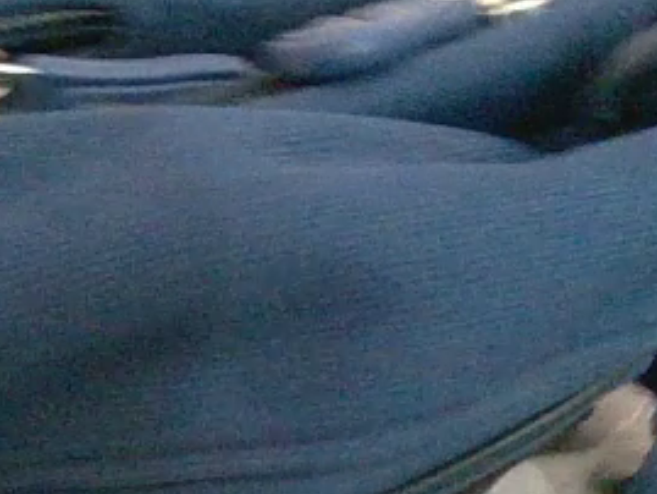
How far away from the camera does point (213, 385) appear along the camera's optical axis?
0.08m

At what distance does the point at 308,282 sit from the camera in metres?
0.08

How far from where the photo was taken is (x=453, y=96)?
0.414ft

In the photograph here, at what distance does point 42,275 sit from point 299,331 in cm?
2.1

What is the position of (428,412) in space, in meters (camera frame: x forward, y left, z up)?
(0.086, -0.009, -0.015)

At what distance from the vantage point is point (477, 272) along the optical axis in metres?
0.09

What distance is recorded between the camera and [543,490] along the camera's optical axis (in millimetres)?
305

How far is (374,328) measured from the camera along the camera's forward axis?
81mm

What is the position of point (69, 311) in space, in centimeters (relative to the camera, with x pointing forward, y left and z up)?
(7.0, 1.9, -0.5)

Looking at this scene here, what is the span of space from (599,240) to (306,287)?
1.15 inches

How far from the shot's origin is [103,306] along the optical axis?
0.07 metres

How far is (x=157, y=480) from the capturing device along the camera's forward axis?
7.5 centimetres

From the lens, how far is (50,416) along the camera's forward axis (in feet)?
0.23

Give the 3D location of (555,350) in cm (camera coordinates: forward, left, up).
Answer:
(9.1, -2.1, -1.0)
